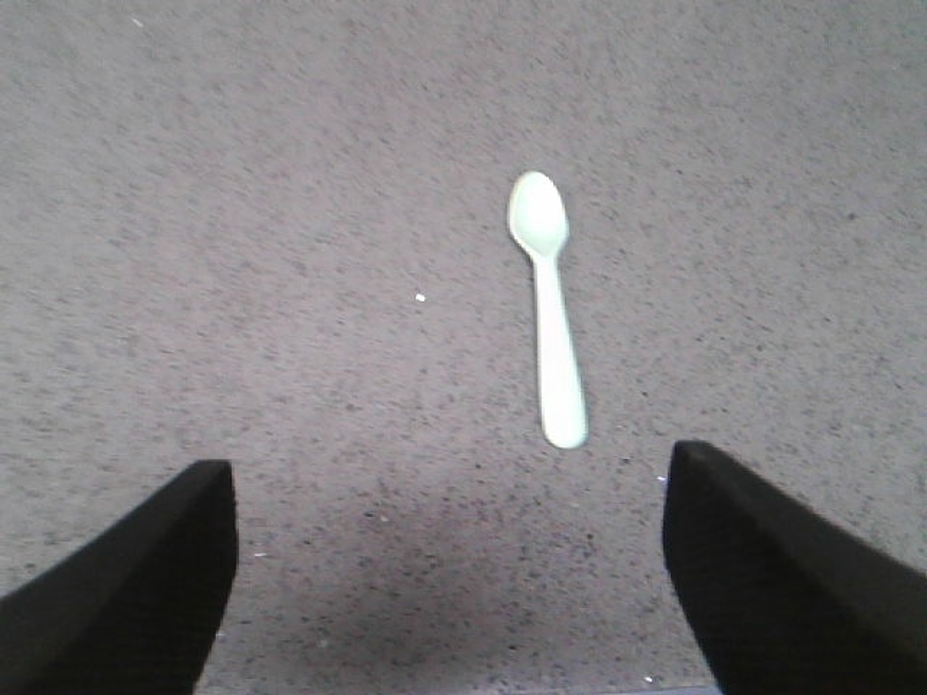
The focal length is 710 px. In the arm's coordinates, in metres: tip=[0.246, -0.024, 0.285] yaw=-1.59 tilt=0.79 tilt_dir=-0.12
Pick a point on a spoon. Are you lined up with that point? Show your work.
Spoon: at (539, 228)
Spot straight below the gripper: (386, 573)
Error right in the image ≈ 0.077 m
Error up in the image ≈ 0.179 m
Image right, in the arm's axes = (cos(yaw), sin(yaw)) = (cos(-1.59), sin(-1.59)) = (-0.019, -1.000)
Image up, in the arm's axes = (-sin(yaw), cos(yaw)) = (1.000, -0.019)
Move = error right × image right + error up × image up = 0.077 × (-0.019, -1.000) + 0.179 × (1.000, -0.019) = (0.178, -0.080) m
New position = tip + move = (0.246, -0.024) + (0.178, -0.080) = (0.424, -0.104) m
Length of the move = √(0.178² + (-0.080)²) = 0.195 m
Lined up (within 0.02 m)? 0.195 ≥ 0.02, so no
